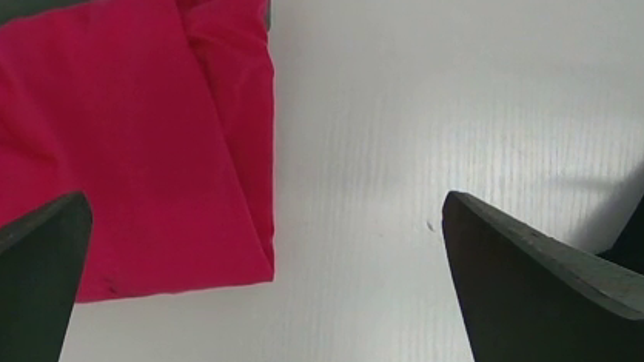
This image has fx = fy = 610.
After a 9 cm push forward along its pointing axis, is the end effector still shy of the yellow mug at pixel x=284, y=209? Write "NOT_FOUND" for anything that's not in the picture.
NOT_FOUND
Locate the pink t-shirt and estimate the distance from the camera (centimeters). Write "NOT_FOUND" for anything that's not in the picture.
x=105, y=134, 38 cm
